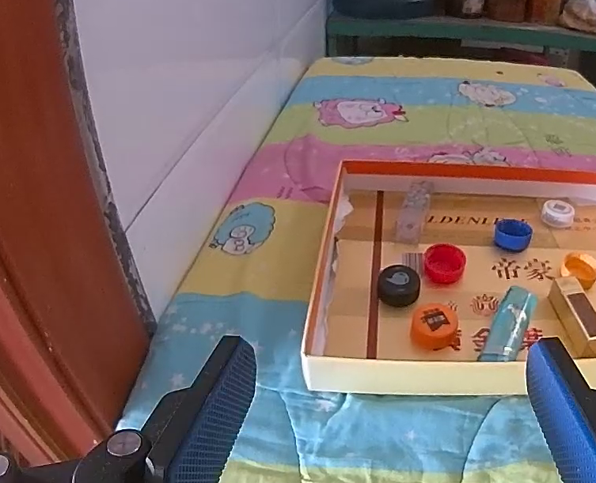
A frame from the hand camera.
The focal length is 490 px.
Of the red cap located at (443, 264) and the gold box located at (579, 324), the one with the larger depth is the red cap.
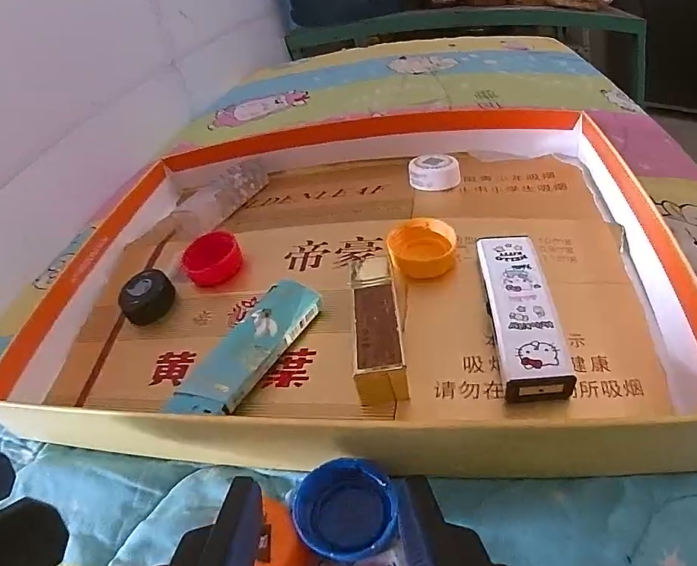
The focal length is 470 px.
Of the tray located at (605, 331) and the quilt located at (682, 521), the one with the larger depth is the tray.
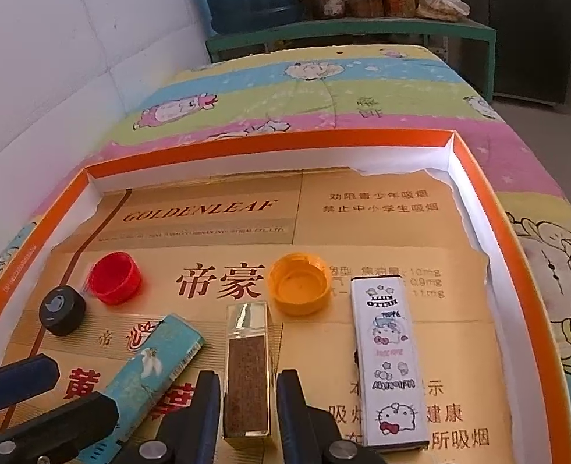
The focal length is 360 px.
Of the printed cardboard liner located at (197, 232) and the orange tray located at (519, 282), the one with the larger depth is the printed cardboard liner.
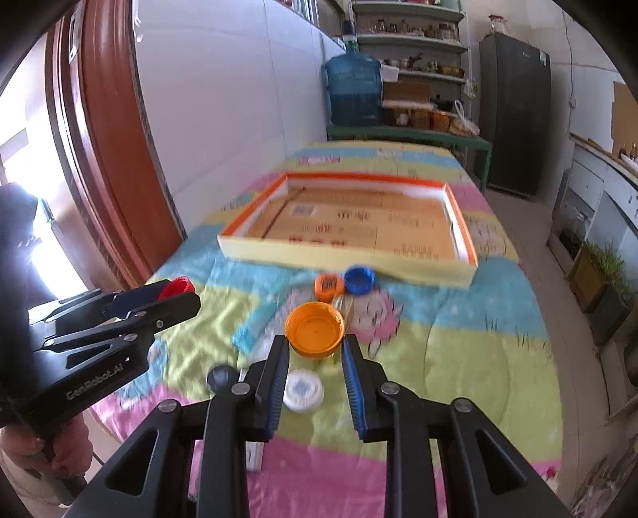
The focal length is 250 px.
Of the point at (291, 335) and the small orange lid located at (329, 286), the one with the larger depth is the small orange lid located at (329, 286).
